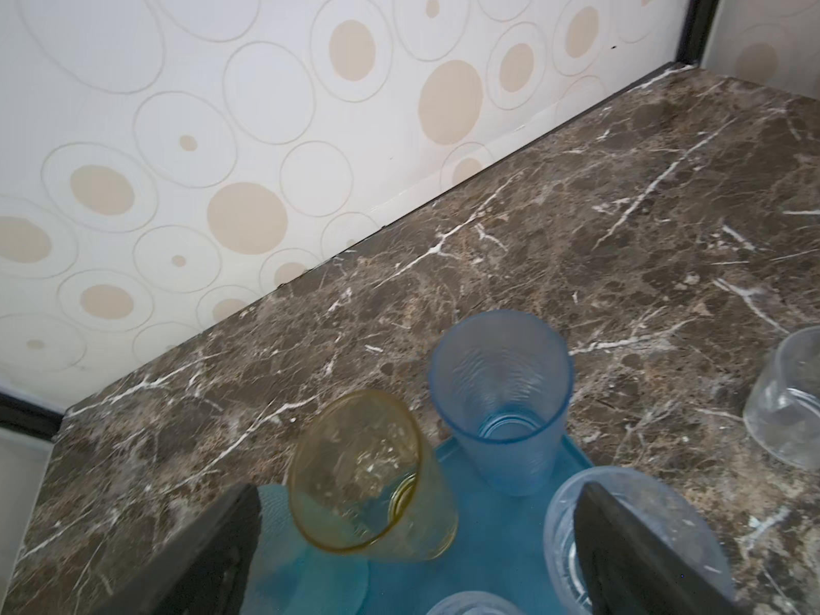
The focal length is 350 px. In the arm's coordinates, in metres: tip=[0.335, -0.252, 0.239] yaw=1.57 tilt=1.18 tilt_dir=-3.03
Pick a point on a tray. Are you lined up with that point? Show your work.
Tray: at (493, 560)
Where the gripper would land if lowered vertically: (495, 578)
Error right in the picture ≈ 0.000 m
Error up in the picture ≈ 0.010 m
Picture right, in the arm's axes = (cos(yaw), sin(yaw)) = (cos(1.57), sin(1.57)) = (0.001, 1.000)
Picture up, in the arm's axes = (-sin(yaw), cos(yaw)) = (-1.000, 0.001)
Move = error right × picture right + error up × picture up = 0.000 × (0.001, 1.000) + 0.010 × (-1.000, 0.001) = (-0.010, 0.000) m
Goal = tip + move = (0.335, -0.252) + (-0.010, 0.000) = (0.325, -0.252) m
Distance to move = √((-0.010)² + 0.000²) = 0.010 m
Lined up (within 0.02 m)? 0.010 < 0.02, so yes
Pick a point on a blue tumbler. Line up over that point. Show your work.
Blue tumbler: at (479, 351)
Where the gripper would land if lowered vertically: (495, 578)
Error right in the picture ≈ 0.019 m, ignoring height (the point only appears left of the landing spot because of the viewpoint)
Error up in the picture ≈ 0.110 m
Picture right, in the arm's axes = (cos(yaw), sin(yaw)) = (cos(1.57), sin(1.57)) = (0.001, 1.000)
Picture up, in the arm's axes = (-sin(yaw), cos(yaw)) = (-1.000, 0.001)
Move = error right × picture right + error up × picture up = 0.019 × (0.001, 1.000) + 0.110 × (-1.000, 0.001) = (-0.110, 0.019) m
Goal = tip + move = (0.335, -0.252) + (-0.110, 0.019) = (0.225, -0.233) m
Distance to move = √((-0.110)² + 0.019²) = 0.112 m
Lined up already (within 0.02 m)? 0.112 ≥ 0.02, so no
